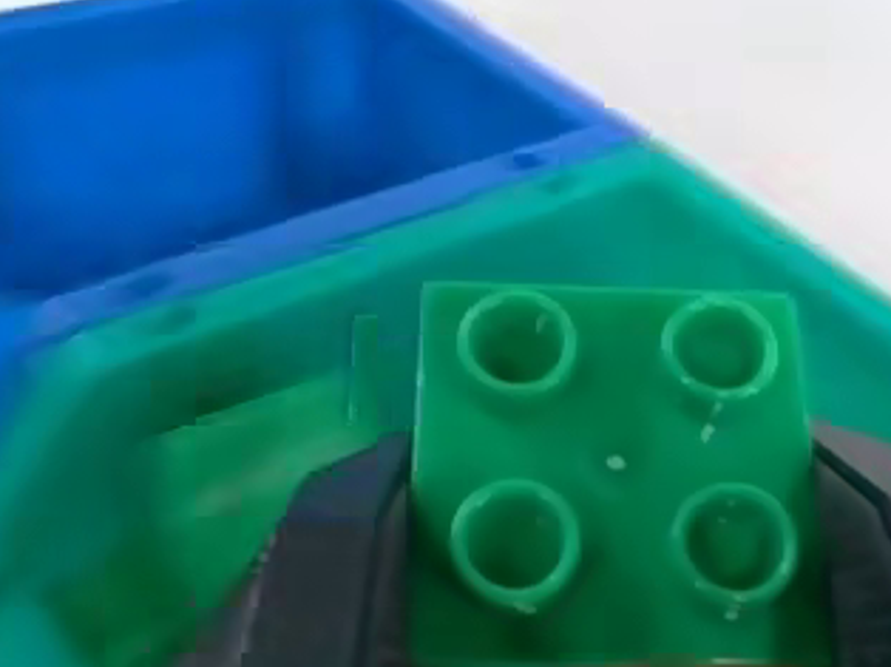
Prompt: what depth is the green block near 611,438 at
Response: 8.8 cm

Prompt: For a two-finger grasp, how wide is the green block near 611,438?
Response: 3.0 cm

